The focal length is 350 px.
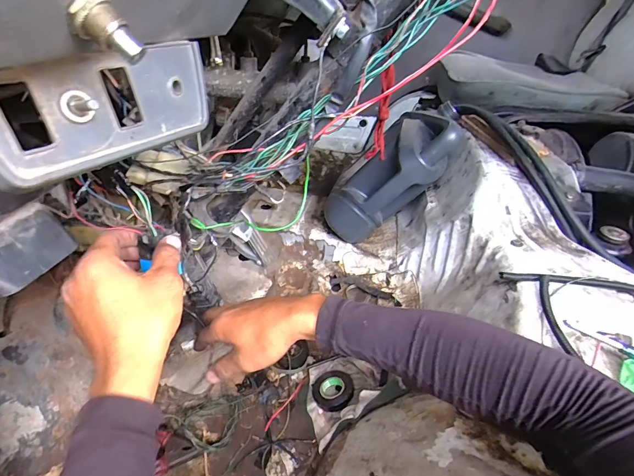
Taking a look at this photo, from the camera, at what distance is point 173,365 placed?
57.5 cm

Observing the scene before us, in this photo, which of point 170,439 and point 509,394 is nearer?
point 509,394

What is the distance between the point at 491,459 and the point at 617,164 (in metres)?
0.837

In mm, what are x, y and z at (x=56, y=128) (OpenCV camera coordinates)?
(-128, -54, 171)

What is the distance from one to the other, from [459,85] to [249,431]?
1.041 meters

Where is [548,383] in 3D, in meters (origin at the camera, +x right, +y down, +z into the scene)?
(0.169, 0.107, 0.255)

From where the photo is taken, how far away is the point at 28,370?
0.462m

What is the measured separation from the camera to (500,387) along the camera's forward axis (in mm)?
274

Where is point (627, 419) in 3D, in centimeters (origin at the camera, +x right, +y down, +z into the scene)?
(20.2, 11.8, 22.7)

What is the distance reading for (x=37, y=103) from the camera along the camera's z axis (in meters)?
0.162

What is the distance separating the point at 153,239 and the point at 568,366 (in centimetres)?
37.5

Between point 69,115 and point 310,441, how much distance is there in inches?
19.65

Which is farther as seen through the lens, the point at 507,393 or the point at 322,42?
the point at 322,42

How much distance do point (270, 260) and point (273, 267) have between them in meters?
0.018

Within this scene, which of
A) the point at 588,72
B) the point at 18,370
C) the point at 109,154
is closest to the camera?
the point at 109,154

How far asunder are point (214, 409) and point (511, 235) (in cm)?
53.8

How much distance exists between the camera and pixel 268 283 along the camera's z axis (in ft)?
2.487

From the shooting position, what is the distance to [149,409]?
0.246 m

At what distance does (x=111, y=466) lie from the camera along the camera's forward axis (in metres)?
0.216

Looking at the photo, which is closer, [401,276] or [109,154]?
[109,154]

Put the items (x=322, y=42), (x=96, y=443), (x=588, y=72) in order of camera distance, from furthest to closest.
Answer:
(x=588, y=72) > (x=322, y=42) > (x=96, y=443)

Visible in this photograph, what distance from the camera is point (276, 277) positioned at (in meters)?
0.788

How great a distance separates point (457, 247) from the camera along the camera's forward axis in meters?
0.612
